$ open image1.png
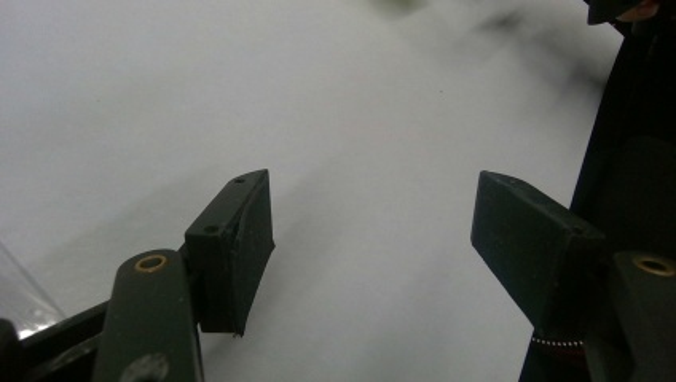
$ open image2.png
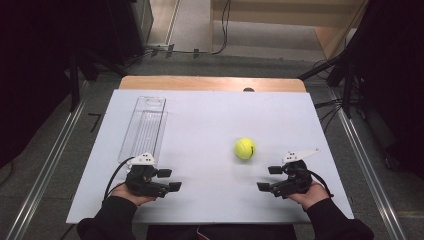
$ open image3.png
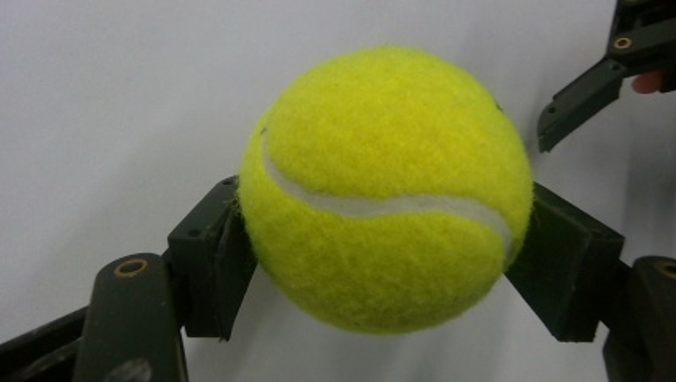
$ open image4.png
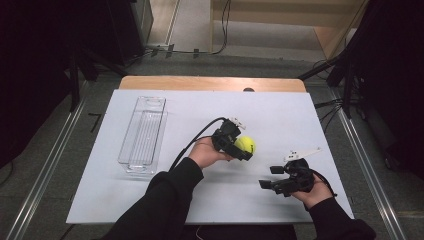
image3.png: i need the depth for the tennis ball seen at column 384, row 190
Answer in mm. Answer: about 47mm
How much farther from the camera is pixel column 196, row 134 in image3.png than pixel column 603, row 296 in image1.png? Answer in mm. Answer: 80mm
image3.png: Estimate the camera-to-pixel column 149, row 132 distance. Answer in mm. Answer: about 141mm
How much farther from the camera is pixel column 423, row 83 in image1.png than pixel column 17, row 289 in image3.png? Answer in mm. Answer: 119mm
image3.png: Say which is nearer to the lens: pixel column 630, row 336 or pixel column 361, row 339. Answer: pixel column 630, row 336
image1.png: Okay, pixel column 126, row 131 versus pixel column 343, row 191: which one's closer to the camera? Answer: pixel column 126, row 131
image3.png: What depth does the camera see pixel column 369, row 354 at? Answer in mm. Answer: about 136mm
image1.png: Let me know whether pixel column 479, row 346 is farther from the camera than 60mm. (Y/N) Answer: Y
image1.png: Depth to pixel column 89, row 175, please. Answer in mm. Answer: about 125mm
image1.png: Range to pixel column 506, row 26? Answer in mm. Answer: about 323mm
